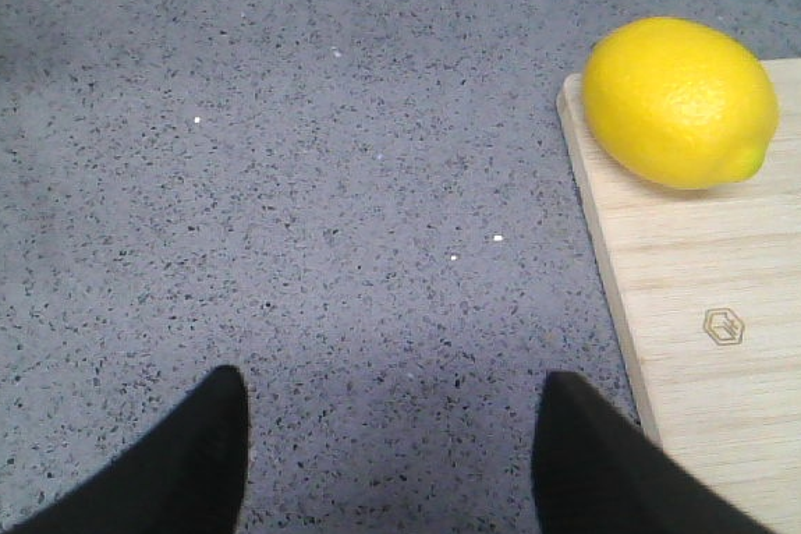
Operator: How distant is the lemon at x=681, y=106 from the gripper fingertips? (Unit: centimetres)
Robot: approx 21.1 centimetres
